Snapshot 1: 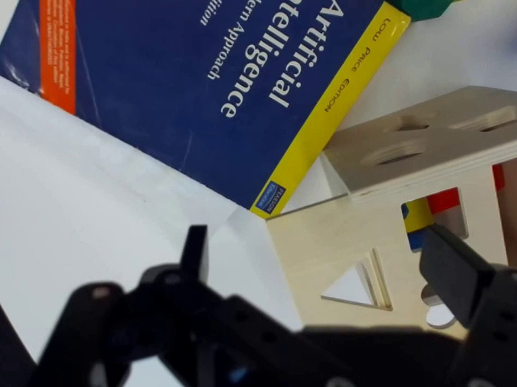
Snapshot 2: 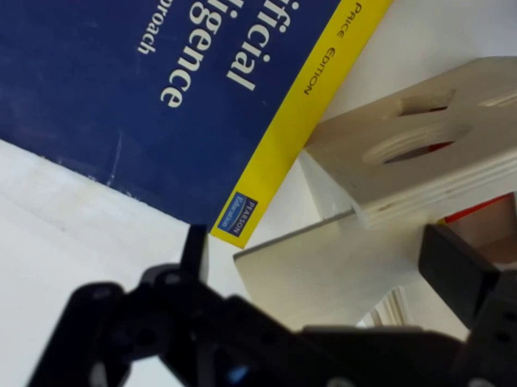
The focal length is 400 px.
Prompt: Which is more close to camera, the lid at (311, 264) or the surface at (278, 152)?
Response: The lid at (311, 264).

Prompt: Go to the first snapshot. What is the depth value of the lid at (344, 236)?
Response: 25.5 cm.

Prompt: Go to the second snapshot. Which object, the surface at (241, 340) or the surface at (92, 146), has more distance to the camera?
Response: The surface at (92, 146).

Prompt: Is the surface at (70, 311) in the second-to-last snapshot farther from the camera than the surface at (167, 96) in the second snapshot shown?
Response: No.

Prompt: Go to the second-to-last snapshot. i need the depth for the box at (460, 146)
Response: 24.4 cm.

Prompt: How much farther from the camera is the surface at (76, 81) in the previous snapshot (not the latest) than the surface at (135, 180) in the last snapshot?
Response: 6.6 cm.

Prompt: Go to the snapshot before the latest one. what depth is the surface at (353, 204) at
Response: 23.0 cm.

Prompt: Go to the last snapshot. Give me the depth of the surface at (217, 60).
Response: 21.3 cm.

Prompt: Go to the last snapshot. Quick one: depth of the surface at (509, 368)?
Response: 7.7 cm.

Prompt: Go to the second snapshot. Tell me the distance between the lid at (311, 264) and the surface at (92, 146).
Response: 13.6 cm.

